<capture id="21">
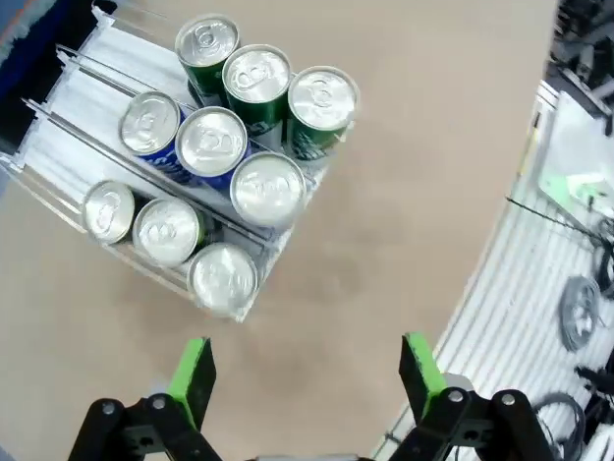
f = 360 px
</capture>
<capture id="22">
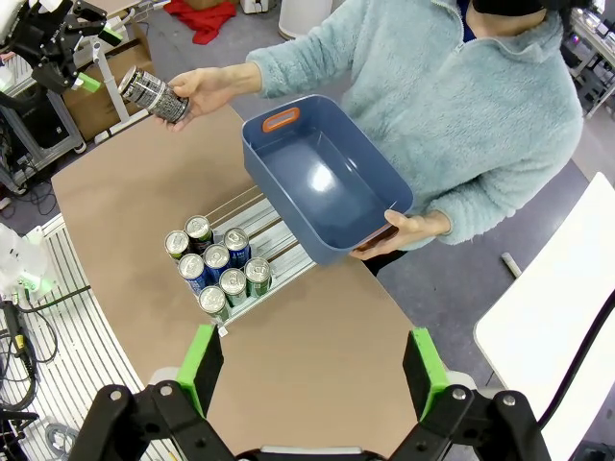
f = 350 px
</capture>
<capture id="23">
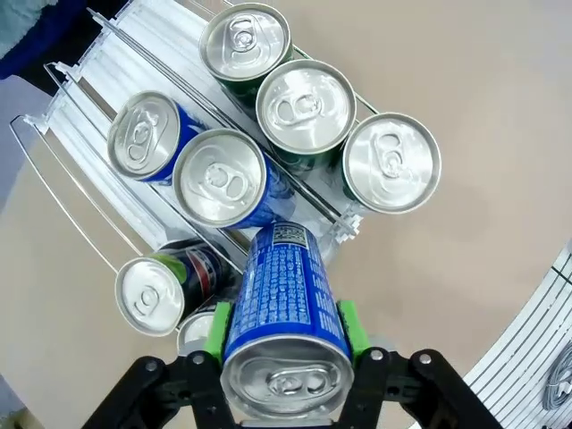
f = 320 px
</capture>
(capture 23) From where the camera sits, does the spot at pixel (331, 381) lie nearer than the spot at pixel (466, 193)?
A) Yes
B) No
A)
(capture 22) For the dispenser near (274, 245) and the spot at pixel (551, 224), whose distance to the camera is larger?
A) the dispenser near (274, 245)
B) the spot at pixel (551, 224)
B)
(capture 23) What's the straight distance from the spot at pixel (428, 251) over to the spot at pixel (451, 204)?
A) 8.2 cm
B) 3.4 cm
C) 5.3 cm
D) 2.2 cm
C)
